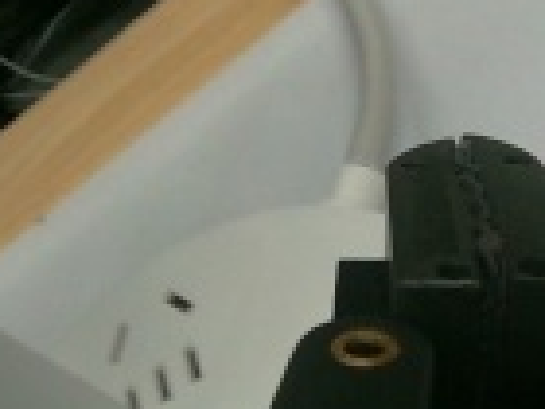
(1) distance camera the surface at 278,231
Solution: ~15.3 cm
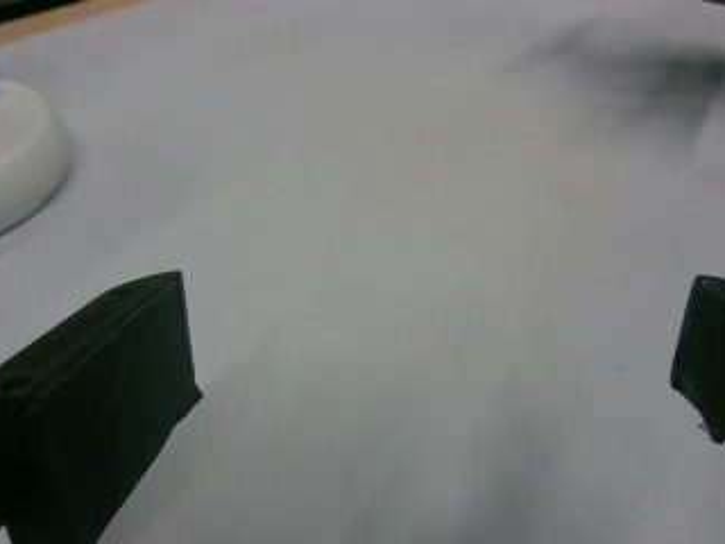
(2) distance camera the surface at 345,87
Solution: ~32.8 cm
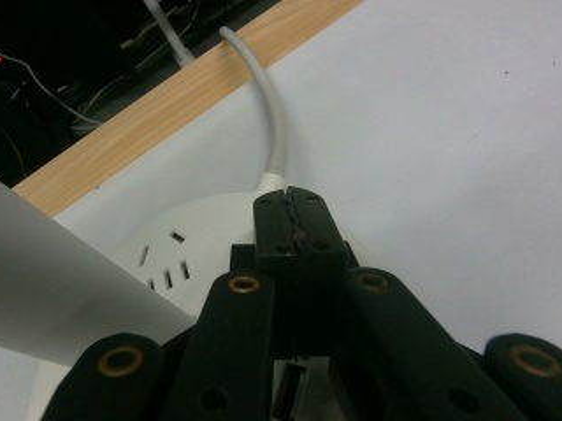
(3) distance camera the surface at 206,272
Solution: ~11.8 cm
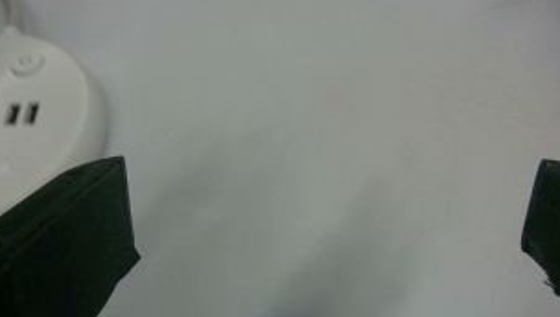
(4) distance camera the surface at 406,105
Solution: ~24.2 cm
